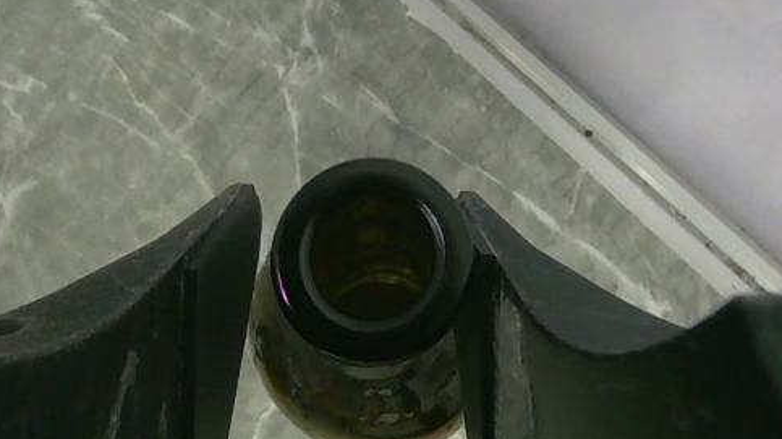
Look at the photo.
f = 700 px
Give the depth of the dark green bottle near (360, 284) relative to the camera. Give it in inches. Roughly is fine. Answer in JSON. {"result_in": 5}
